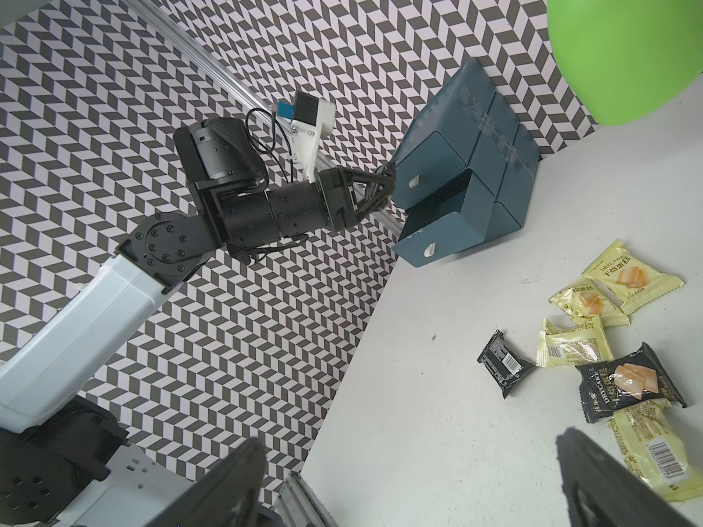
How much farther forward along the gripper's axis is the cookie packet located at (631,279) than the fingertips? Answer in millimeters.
Close to 212 mm.

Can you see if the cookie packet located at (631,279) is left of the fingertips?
No

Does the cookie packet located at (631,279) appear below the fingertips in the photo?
No.

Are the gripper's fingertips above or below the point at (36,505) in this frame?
In the frame, the gripper's fingertips are above the point at (36,505).

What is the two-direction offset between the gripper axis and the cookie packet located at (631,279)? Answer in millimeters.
It's 244 mm to the right and 53 mm down in the gripper's frame.

